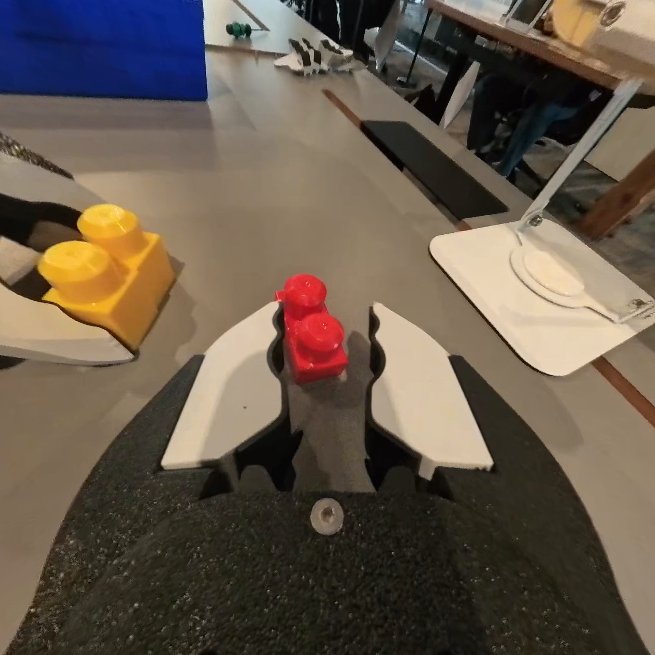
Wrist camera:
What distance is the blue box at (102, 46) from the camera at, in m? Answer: 0.293m.
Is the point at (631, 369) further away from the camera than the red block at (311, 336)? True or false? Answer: True.
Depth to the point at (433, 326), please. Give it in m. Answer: 0.223m.
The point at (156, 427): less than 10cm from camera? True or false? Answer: True.
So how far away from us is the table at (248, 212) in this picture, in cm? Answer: 26.0cm.
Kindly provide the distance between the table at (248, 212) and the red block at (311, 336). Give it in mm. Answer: 172mm.
